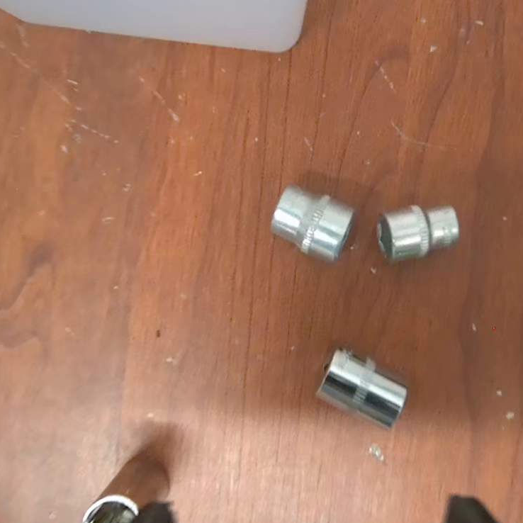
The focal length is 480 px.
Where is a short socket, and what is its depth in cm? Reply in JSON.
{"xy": [311, 220], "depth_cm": 14.4}
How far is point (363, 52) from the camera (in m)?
0.161
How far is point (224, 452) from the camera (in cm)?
16.2
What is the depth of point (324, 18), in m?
0.161
